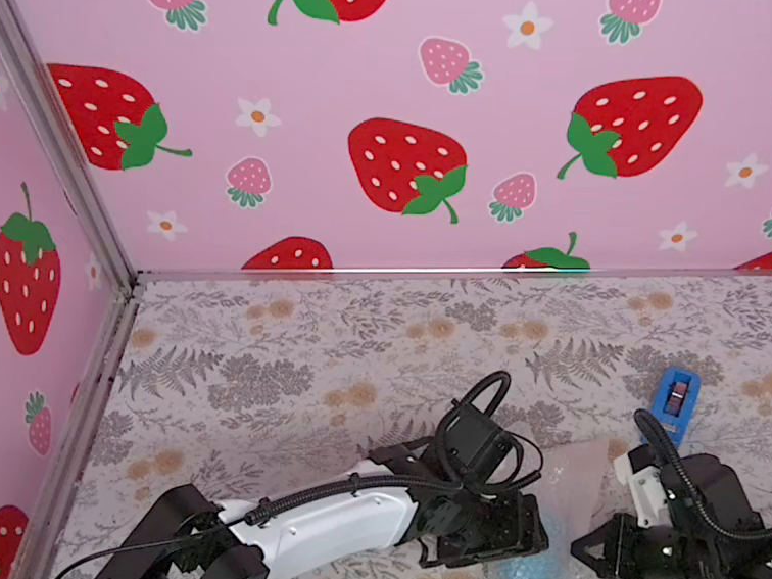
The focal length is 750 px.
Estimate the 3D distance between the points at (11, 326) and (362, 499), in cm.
63.5
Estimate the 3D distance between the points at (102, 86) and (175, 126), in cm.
10.3
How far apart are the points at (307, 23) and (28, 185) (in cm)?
43.4
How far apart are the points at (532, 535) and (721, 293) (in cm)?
64.2
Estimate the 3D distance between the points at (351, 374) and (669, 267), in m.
0.575
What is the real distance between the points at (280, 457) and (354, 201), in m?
0.417
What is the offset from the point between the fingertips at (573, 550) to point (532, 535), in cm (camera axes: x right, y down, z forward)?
-5.3, -3.1, -5.5
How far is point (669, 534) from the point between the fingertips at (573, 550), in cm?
13.8
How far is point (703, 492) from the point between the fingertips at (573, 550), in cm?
22.7
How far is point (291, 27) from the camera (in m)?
0.953
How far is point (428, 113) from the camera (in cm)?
105.6
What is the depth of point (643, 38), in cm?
96.1
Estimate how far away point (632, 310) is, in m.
1.203
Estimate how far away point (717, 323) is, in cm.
118.6
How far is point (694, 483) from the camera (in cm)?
65.2
